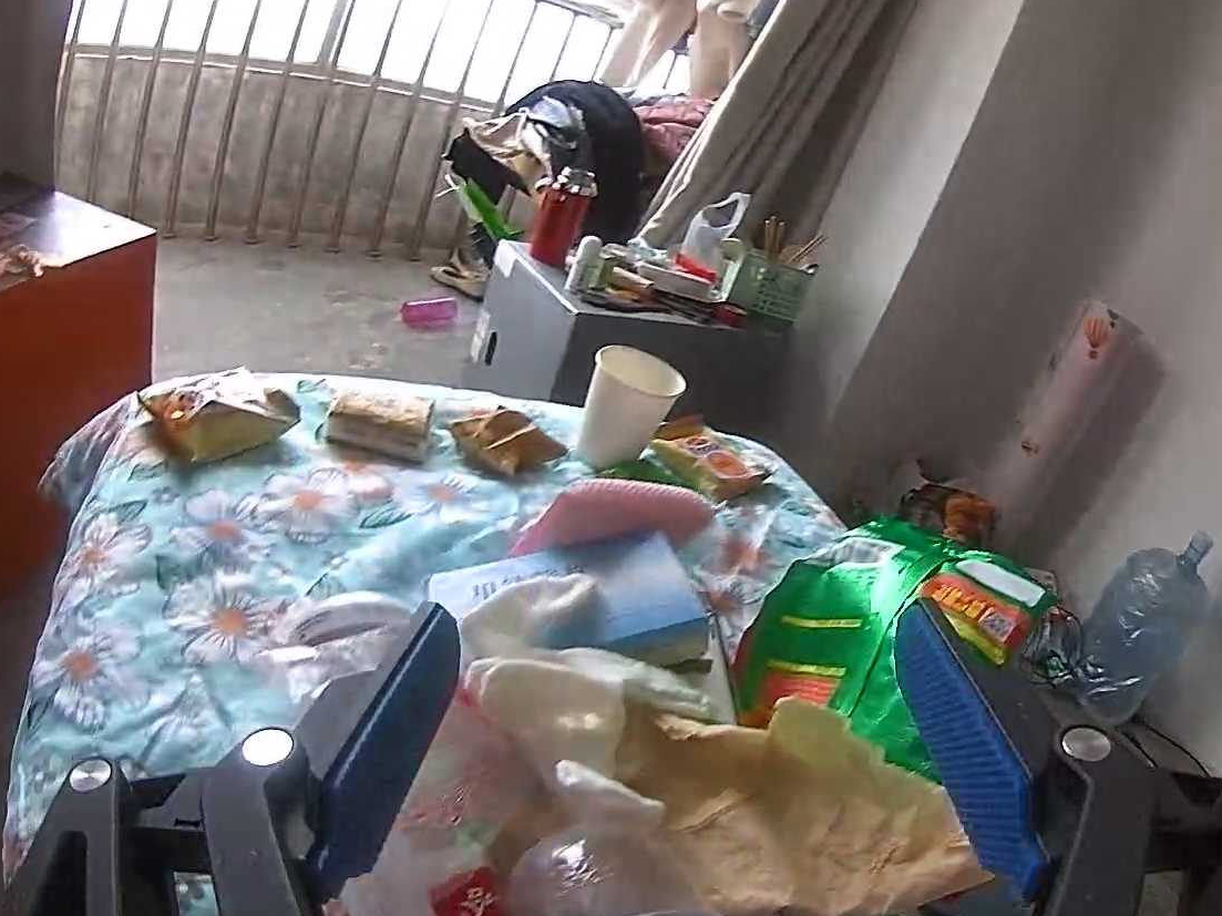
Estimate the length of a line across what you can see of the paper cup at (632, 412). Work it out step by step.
Physical size ~ 6.1 cm
Edge pixels: (585, 402), (663, 419)
Size in the image = sqrt((663 - 585)**2 + (419 - 402)**2) = 80 px
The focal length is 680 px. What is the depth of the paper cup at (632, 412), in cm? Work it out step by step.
Distance from the camera = focal length * physical size / size in the image = 680 * 6.1 / 80 = 51.9 cm
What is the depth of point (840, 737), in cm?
24.6
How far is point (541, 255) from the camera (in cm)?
128.3
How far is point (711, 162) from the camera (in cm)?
144.1
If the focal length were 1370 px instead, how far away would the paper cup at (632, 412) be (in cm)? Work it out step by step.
Distance from the camera = focal length * physical size / size in the image = 1370 * 6.1 / 80 = 104.5 cm
